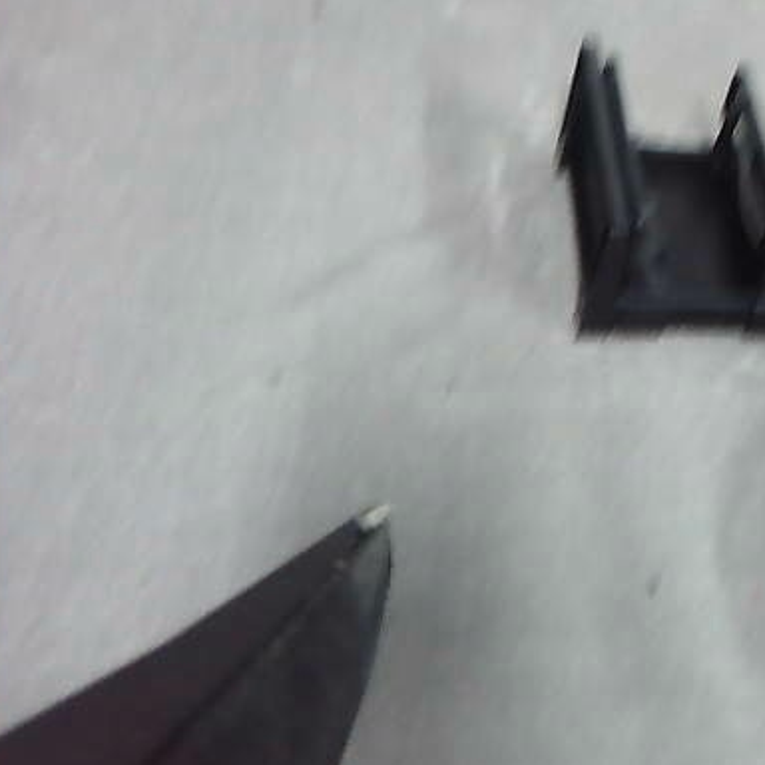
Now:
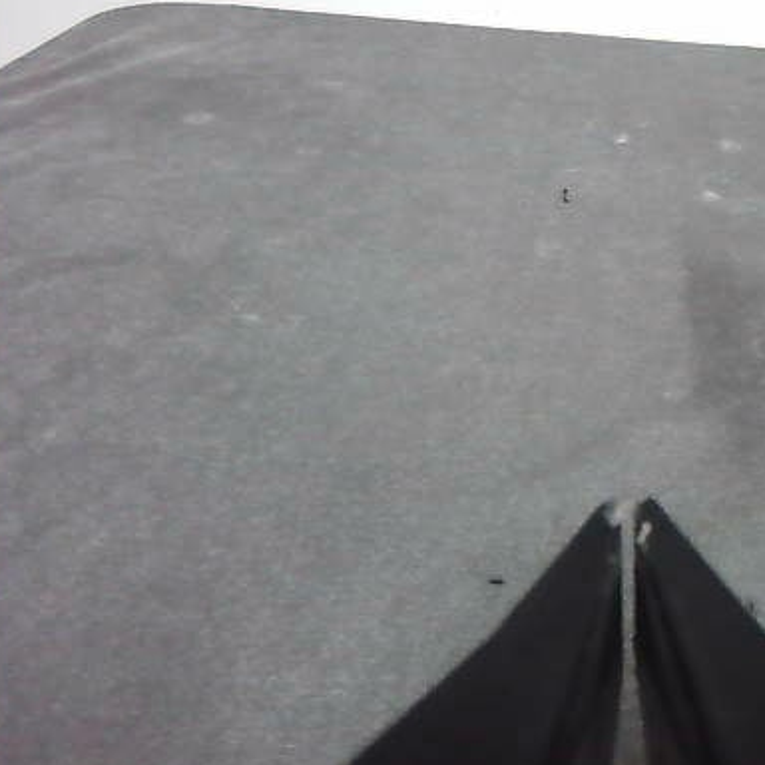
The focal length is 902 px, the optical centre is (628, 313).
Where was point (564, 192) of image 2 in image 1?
[317, 1]
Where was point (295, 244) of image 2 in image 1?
[67, 68]
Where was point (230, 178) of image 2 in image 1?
out of view
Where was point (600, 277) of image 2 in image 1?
[350, 105]
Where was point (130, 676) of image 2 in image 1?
[23, 458]
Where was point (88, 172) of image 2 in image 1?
out of view
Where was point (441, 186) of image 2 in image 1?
out of view
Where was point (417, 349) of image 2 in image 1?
[194, 184]
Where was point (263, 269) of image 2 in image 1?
[43, 100]
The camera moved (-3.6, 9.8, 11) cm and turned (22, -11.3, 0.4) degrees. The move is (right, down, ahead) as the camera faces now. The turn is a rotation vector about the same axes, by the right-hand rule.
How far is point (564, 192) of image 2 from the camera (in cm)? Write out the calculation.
Match in image 1: (317, 1)
Lens distortion: small
Corrected for the turn = (317, 1) rotated by (-22, 11.3, -0.4) degrees = (517, 367)
Parallax in y = 367 - 192 = 175 px
Pixels from centre = 367 - 313 = 54 px
Depth = (focal length * move down - pixels from centre * move ahead) / parallax = (902 * 9.8 - 54 * 11) / 175 = (8839.6 - 594) / 175 = 8245.6 / 175 = 47.1 cm
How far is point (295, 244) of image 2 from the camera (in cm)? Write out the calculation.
Match in image 1: (67, 68)
Lens distortion: small
Corrected for the turn = (67, 68) rotated by (-22, 11.3, -0.4) degrees = (301, 431)
Parallax in y = 431 - 244 = 187 px
Pixels from centre = 431 - 313 = 118 px
Depth = (focal length * move down - pixels from centre * move ahead) / parallax = (902 * 9.8 - 118 * 11) / 187 = (8839.6 - 1298) / 187 = 7541.6 / 187 = 40.3 cm
